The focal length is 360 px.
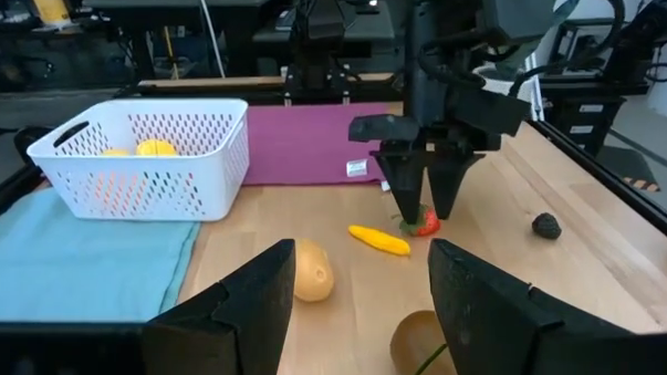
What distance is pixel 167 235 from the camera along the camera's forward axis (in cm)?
35.7

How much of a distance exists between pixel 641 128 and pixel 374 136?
115.15 inches

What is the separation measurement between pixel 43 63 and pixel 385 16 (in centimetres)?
334.9

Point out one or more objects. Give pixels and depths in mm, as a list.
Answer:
- strawberry [425,221]: 351 mm

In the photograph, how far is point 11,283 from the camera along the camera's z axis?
30.5 cm

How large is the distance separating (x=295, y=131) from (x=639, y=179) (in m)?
2.104

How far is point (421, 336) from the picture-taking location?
0.221 metres

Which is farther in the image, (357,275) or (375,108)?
(375,108)

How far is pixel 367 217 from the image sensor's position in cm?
38.6

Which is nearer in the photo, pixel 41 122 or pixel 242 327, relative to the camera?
pixel 242 327

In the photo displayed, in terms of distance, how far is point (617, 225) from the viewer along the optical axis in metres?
0.372

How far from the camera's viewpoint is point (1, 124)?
2.504 meters

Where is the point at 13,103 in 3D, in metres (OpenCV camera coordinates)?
(-2.570, -0.676, 2.848)

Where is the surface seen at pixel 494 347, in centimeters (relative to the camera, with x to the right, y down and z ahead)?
(3.2, 3.2, 7.0)

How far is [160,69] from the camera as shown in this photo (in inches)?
89.87

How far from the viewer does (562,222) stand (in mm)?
376

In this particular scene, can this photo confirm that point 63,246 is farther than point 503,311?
Yes

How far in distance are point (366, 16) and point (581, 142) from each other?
688 mm
